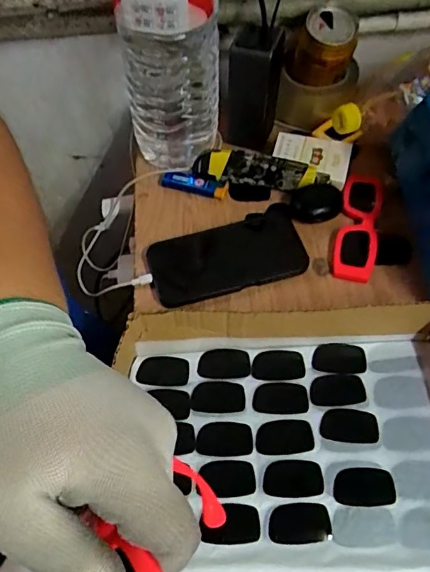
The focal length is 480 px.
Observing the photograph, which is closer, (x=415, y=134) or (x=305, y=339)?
(x=305, y=339)

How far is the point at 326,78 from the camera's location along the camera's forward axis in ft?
2.046

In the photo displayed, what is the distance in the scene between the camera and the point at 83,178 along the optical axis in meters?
0.816

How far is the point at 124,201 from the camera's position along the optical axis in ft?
2.128

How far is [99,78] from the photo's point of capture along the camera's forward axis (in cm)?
68.7

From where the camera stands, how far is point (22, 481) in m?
0.167

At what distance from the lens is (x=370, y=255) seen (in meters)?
0.542

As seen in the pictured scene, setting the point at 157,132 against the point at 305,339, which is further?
the point at 157,132

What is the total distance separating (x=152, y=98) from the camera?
541 mm

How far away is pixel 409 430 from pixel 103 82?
58.8 cm

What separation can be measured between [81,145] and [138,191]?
9.11 inches

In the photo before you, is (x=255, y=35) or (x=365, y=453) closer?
(x=365, y=453)

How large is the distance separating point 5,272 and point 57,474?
127 millimetres

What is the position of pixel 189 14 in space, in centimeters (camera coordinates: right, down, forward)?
(-2.6, -24.3, 46.0)

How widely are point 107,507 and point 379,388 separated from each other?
343mm

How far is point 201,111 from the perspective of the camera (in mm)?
569

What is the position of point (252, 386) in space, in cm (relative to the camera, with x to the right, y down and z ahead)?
(3.3, 9.8, 45.0)

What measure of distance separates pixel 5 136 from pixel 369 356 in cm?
36.6

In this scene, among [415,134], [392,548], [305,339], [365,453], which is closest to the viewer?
[392,548]

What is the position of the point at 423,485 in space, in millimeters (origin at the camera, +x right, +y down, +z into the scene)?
(171, 169, 402)

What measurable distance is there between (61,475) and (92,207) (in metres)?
0.731

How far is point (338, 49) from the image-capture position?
573 mm

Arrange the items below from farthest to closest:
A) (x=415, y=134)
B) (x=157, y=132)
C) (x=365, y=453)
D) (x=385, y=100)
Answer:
(x=385, y=100) → (x=157, y=132) → (x=415, y=134) → (x=365, y=453)
